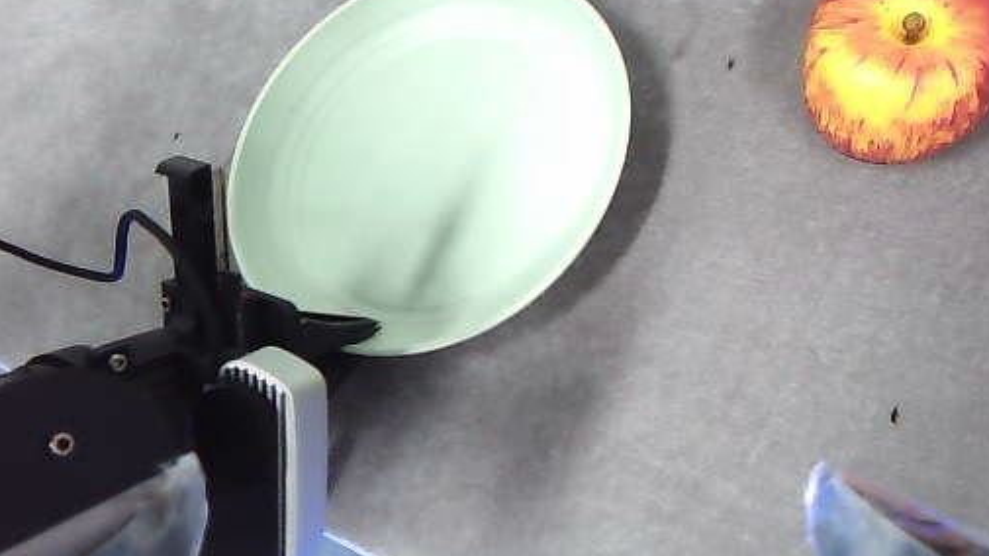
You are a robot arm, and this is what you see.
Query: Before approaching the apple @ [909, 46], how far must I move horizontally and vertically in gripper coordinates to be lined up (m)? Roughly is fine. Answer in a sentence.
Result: Aligning the claw with the apple @ [909, 46] in the gripper's own frame takes 0.13m right and 0.05m up.
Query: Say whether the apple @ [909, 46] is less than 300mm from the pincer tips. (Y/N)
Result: Y
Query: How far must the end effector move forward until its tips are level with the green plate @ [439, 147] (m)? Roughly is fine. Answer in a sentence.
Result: The forward offset of the green plate @ [439, 147] from the gripper's fingertips along the gripper's pointing direction is 0.31m.
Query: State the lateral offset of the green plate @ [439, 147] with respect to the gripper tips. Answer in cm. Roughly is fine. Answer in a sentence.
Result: Lining my fingers up with the green plate @ [439, 147] takes a sideways move of 3cm left.
